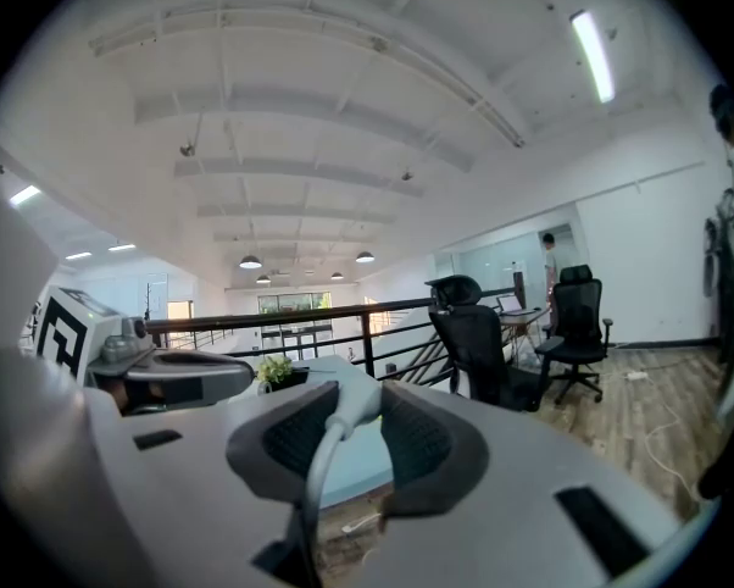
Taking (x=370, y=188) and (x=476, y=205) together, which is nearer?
(x=476, y=205)

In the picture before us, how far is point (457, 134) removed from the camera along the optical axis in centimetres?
234.7

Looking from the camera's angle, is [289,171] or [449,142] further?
[289,171]

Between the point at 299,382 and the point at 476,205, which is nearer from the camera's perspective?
the point at 299,382

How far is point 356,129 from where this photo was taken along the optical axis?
212.7cm

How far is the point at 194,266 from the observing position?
161.10 inches

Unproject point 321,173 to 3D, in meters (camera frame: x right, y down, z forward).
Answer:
(-0.904, -2.386, 3.195)

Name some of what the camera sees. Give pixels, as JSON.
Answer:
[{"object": "cord", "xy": [318, 469]}]

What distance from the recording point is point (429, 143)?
2.59 meters

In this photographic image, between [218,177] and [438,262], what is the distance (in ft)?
19.36

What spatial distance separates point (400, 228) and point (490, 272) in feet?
9.71

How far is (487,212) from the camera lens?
3.06 metres

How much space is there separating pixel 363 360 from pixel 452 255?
17.206ft

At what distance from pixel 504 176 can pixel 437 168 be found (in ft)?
4.59

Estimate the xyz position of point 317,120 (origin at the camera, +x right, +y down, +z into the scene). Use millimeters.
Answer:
(-659, -2341, 1862)

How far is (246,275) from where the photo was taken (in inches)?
238.67

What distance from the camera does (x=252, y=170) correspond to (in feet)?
8.66

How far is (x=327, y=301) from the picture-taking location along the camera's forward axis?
6497 mm
